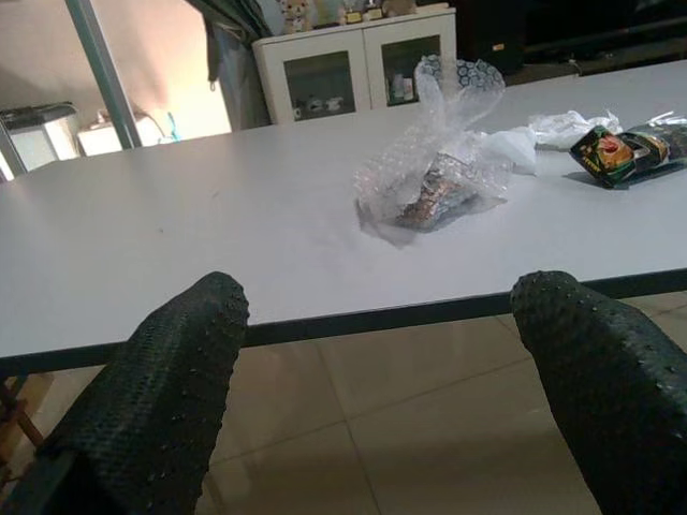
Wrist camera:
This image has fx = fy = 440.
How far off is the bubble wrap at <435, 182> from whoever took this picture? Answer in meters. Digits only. 0.317
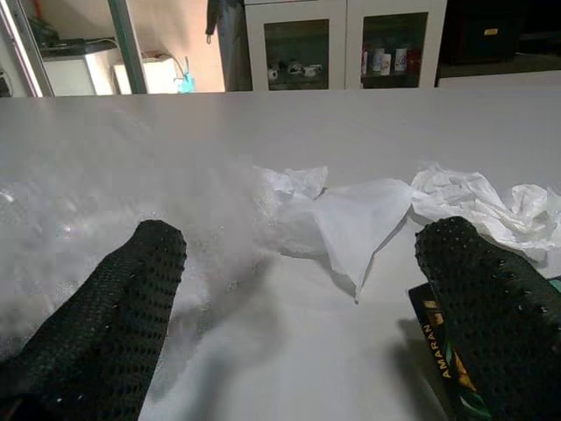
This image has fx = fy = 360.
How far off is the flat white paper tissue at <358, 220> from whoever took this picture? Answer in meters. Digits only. 0.196
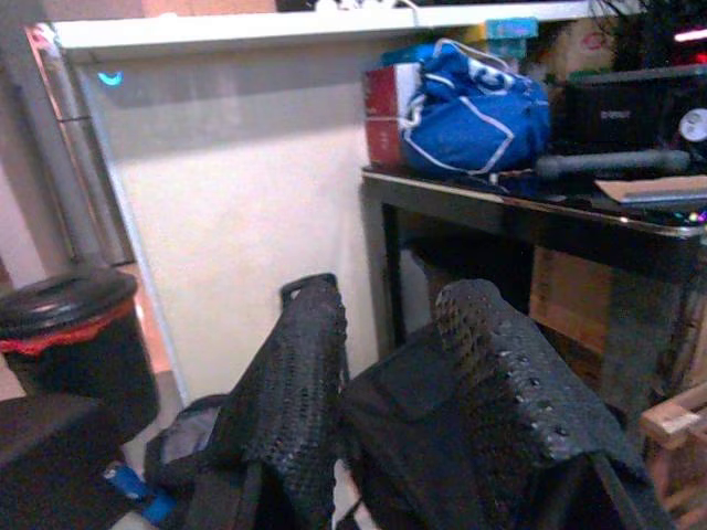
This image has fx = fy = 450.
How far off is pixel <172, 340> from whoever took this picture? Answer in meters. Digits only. 0.945
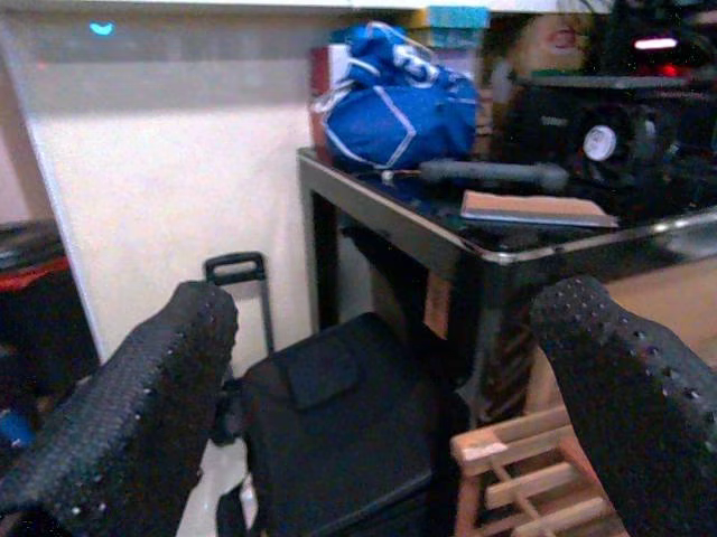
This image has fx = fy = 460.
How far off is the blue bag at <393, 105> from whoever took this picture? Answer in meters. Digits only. 0.731
